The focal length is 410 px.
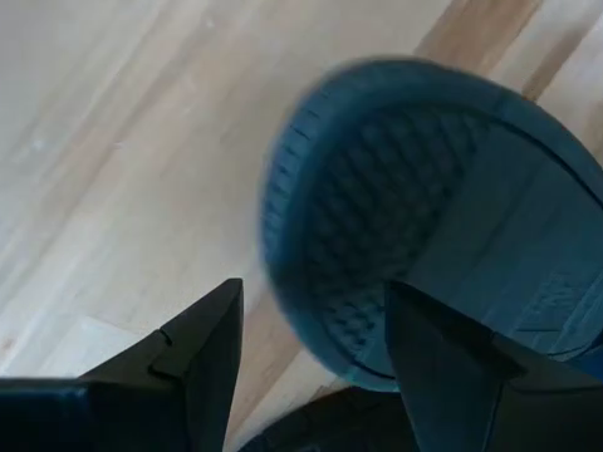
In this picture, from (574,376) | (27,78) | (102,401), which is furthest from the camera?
(27,78)

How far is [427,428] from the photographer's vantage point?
0.270 feet

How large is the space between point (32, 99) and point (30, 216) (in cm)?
3.2

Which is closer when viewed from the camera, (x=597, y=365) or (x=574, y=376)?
(x=574, y=376)

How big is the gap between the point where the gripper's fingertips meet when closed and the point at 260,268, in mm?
57

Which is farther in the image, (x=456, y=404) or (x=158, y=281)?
(x=158, y=281)

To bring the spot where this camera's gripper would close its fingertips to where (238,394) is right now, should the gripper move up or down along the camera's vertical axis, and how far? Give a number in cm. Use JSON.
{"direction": "down", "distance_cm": 5.7}

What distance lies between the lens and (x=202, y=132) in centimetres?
12.8

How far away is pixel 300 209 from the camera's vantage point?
0.106 meters

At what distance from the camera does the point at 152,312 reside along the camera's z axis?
0.143 meters

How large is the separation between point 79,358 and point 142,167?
0.229 feet

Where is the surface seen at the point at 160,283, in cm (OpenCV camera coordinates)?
(-4.9, 2.0, 14.0)

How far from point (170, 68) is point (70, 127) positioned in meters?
0.032

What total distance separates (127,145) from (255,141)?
0.042 meters

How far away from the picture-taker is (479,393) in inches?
2.57

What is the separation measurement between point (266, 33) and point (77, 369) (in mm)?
128

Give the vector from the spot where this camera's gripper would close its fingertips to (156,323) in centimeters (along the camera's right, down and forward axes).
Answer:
(-5.8, 1.6, 3.6)

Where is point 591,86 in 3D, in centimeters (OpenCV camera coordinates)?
(16.9, -8.2, 24.5)

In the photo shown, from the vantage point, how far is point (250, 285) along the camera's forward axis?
163 mm

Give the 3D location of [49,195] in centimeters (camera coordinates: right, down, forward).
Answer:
(-7.1, -0.9, 11.1)

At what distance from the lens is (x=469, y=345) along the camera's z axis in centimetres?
7.1

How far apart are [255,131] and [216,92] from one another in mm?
19

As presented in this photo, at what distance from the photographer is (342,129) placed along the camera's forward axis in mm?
104

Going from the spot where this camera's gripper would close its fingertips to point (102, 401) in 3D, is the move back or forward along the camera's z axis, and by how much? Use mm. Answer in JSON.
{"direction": "back", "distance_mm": 75}

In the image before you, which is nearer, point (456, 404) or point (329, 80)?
point (456, 404)

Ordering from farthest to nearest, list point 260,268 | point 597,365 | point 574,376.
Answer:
1. point 597,365
2. point 260,268
3. point 574,376

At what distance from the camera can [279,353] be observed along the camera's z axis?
0.615 feet
